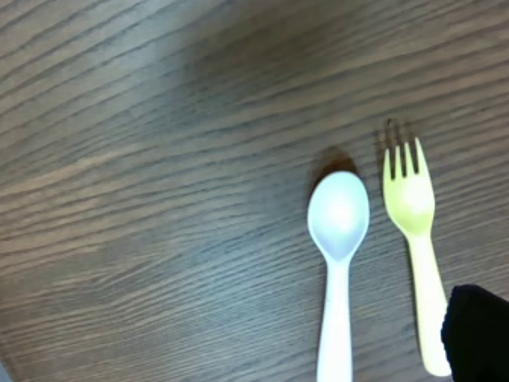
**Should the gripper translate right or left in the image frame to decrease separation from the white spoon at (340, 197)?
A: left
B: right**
B

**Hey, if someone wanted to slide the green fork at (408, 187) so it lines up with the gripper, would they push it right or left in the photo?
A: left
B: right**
A

